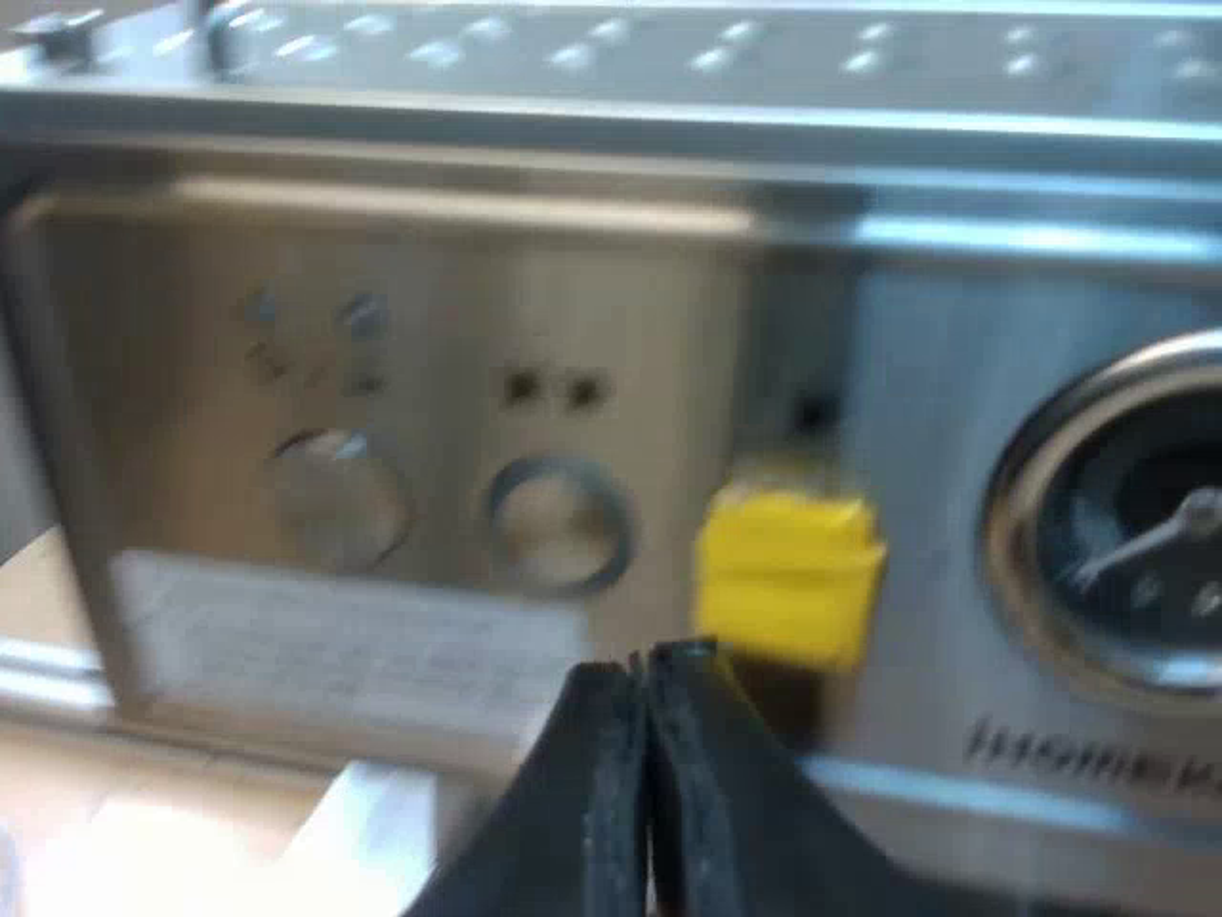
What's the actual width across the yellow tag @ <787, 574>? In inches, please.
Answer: It's about 0.9 in across.
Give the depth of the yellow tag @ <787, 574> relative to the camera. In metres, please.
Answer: Its depth is about 0.143 m.
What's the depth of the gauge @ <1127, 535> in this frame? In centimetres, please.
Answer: 13.4 cm or so.
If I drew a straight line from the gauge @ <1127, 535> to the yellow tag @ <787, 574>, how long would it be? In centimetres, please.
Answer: 3.9 cm or so.
